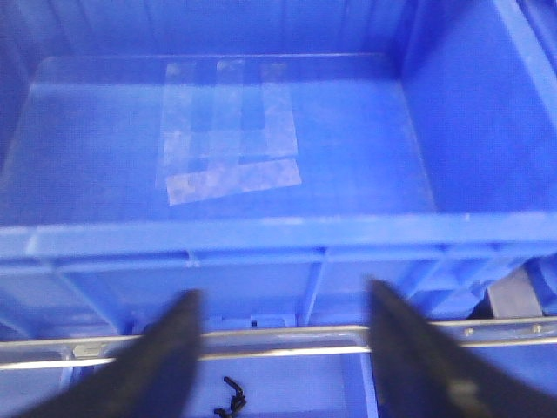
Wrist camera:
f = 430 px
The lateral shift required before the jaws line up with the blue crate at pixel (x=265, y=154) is 1.5 cm left.
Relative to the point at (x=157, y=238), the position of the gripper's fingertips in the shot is lower.
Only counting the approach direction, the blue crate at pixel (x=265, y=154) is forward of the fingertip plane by 31.5 cm.
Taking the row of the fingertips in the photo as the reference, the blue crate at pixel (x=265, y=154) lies above it.
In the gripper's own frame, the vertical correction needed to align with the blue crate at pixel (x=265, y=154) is 3.7 cm down.
